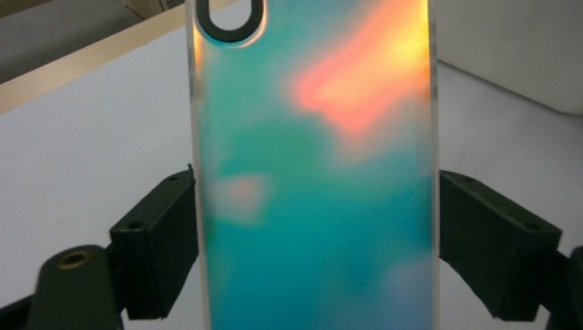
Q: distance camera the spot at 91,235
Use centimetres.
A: 20.5
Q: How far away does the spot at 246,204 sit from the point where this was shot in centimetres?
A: 7.7
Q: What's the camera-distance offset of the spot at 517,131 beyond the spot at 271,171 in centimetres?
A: 16.7
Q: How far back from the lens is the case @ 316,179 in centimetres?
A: 7.7
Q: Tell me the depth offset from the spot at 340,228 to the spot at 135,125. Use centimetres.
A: 19.2
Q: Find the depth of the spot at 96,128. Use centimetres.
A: 26.9
